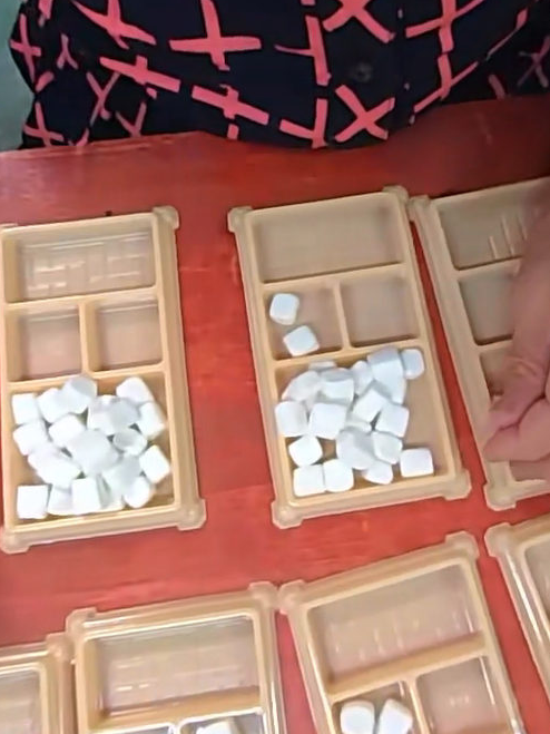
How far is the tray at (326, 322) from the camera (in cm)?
28.4
